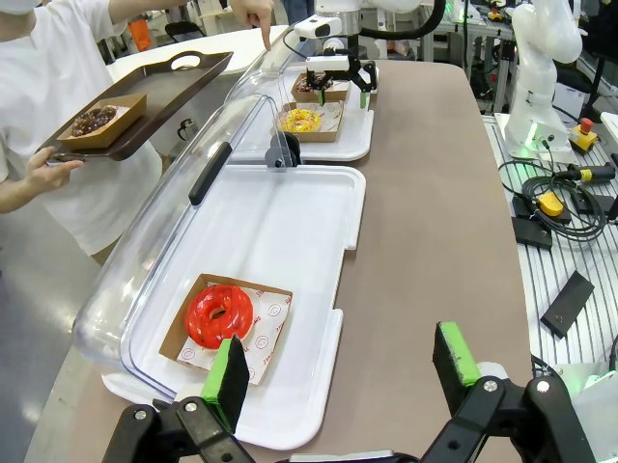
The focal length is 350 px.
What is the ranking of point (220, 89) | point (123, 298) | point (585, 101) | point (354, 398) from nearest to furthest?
point (123, 298), point (354, 398), point (220, 89), point (585, 101)

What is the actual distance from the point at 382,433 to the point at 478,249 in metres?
0.300

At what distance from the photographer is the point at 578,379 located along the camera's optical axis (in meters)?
0.428

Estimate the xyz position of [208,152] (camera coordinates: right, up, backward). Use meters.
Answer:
(-0.115, 0.096, -0.384)

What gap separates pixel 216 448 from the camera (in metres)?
0.078

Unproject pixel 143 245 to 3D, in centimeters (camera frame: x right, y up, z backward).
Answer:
(-16.2, -0.9, -31.8)

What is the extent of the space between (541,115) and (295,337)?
851mm

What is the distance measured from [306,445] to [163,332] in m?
0.250

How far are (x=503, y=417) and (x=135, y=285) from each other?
29.9 centimetres

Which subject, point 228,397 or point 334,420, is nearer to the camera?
point 228,397

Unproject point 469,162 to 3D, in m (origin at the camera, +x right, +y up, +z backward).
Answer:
(0.309, 0.141, -0.614)

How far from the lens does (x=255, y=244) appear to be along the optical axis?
54.1 centimetres

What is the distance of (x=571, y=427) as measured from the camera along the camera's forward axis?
61mm

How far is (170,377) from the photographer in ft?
1.335

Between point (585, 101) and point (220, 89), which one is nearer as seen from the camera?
point (220, 89)

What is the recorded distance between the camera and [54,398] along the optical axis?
1257 millimetres

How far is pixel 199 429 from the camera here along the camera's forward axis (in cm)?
8.5

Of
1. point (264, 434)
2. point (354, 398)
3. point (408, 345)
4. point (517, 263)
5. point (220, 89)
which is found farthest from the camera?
point (220, 89)

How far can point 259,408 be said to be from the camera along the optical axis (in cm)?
37.3

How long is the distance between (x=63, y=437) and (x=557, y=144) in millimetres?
2212

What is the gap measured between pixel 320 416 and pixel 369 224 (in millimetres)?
303

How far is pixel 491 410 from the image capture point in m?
0.076

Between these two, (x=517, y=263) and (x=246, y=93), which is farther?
(x=246, y=93)
